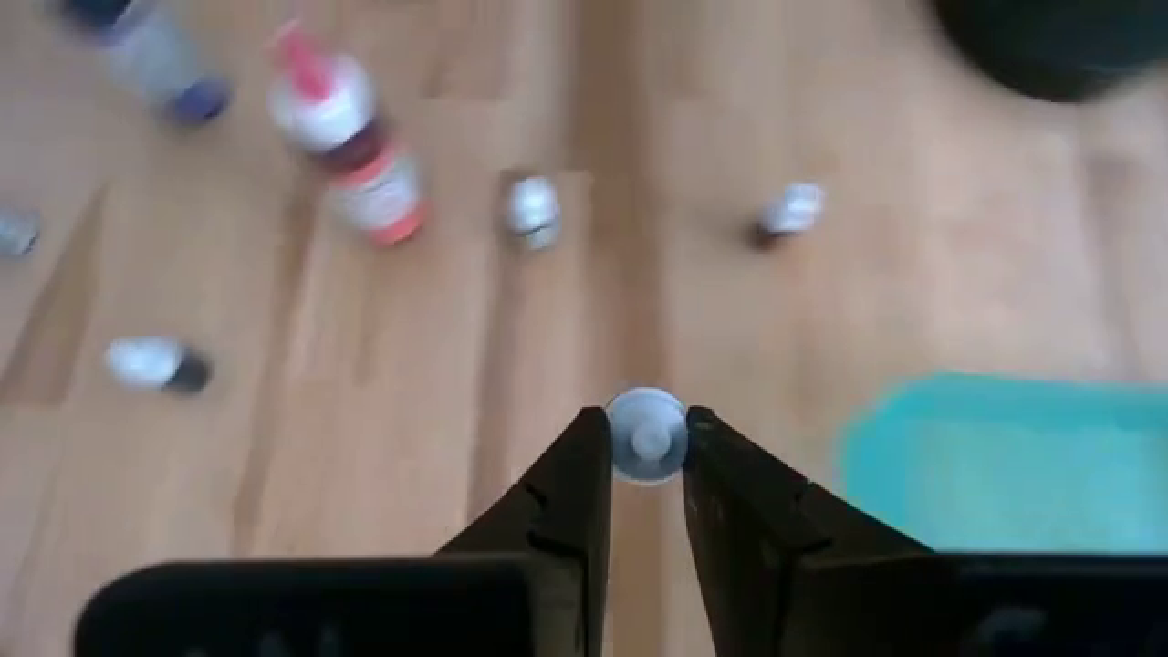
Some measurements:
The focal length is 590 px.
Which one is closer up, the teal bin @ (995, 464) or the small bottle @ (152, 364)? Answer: the small bottle
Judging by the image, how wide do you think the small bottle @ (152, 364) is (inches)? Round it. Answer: 1 inch
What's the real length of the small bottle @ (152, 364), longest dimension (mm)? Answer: 42 millimetres
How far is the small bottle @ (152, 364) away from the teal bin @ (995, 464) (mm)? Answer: 371 millimetres
